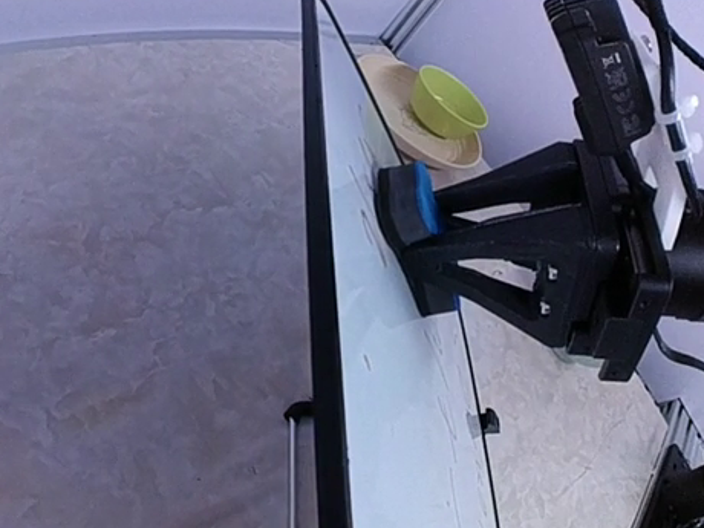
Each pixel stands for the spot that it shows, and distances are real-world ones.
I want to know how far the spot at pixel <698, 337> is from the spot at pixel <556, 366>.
Estimated: 306 mm.
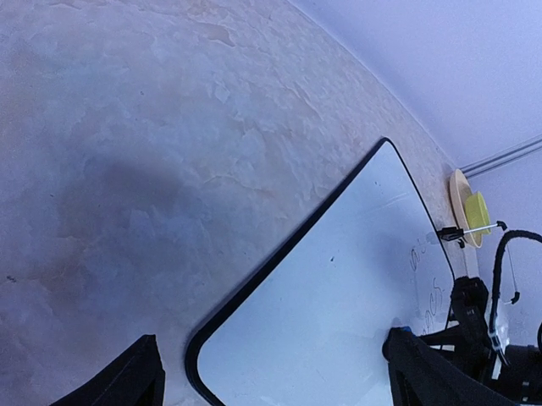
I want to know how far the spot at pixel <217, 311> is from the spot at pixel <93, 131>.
Estimated: 134 mm.
